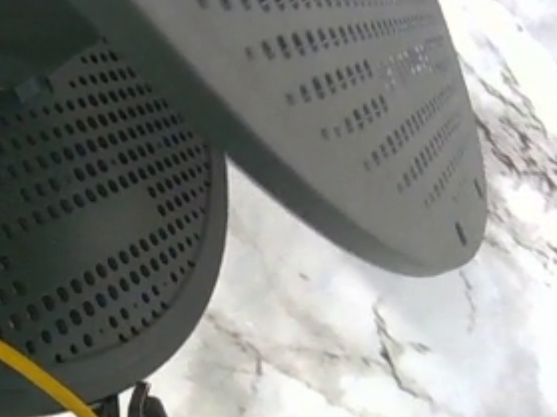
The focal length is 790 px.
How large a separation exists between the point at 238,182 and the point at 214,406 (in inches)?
2.80

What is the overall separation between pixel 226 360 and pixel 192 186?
83mm

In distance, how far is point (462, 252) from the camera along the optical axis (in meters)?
0.120

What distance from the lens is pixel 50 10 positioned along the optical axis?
0.395ft

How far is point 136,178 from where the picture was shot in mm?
163

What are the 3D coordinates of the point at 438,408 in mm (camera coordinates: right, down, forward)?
(47, 59, 234)

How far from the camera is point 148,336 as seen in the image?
147 millimetres

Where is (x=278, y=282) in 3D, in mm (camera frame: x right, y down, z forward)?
(0, 23, 242)

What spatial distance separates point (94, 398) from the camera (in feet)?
0.418

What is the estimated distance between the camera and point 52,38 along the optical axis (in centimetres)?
12.8

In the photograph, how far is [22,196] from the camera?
13.4cm

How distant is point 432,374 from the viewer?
0.768ft

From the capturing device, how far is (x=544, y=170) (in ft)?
0.752

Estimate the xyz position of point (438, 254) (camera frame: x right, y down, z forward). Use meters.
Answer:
(0.020, 0.006, 0.106)
